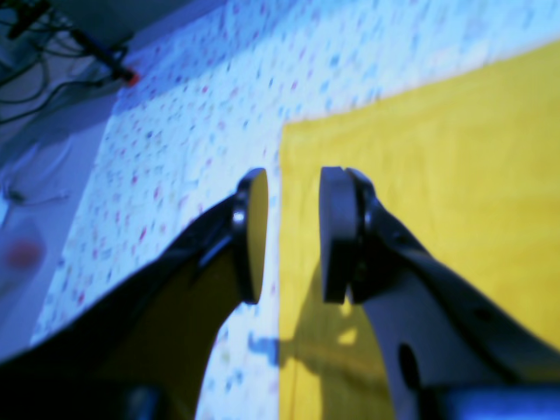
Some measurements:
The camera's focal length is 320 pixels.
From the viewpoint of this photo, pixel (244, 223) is 9.3 cm away.
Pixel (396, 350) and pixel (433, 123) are 25.9 cm apart.
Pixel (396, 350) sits 8.1 cm from the camera.
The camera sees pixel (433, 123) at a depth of 28.4 cm.
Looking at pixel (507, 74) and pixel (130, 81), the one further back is pixel (130, 81).
